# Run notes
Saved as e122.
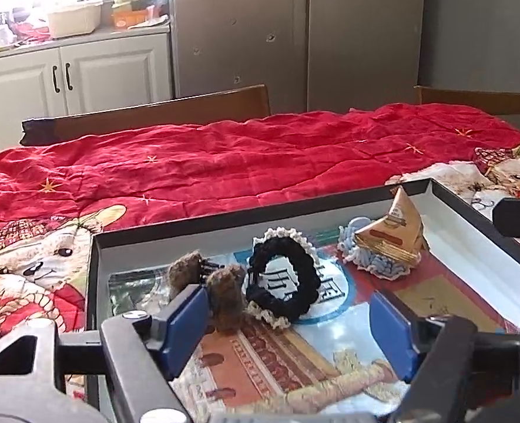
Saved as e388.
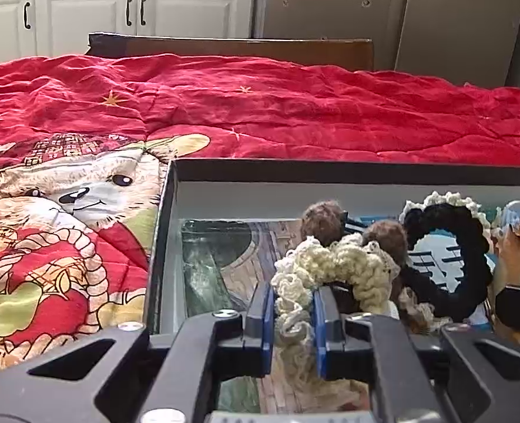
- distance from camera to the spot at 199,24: 1.569 meters
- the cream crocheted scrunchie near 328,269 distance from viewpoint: 0.158 meters
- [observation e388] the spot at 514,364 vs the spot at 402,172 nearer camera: The spot at 514,364
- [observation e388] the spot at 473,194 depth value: 0.274 meters
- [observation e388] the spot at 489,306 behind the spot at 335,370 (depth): 0.097 meters
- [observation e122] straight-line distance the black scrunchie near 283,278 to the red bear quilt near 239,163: 0.221 meters
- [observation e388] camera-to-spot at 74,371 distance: 0.079 meters
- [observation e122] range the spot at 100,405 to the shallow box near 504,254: 0.318 meters
